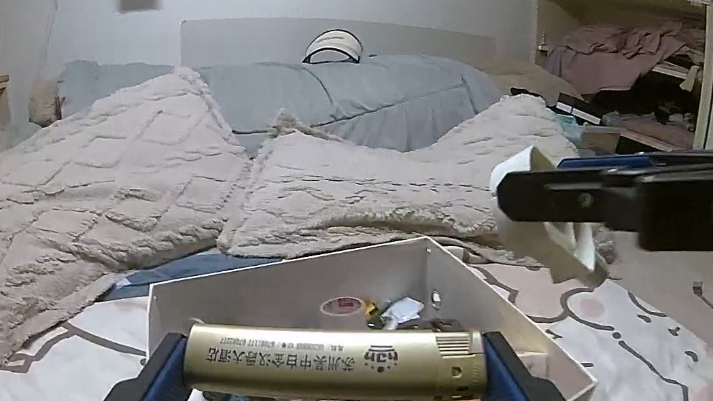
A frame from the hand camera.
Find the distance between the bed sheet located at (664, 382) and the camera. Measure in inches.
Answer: 13.7 inches.
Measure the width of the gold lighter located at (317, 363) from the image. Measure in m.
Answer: 0.018 metres.
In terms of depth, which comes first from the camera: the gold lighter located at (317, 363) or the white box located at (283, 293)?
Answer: The gold lighter.
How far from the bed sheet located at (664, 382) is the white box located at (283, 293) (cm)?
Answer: 46.2 centimetres.
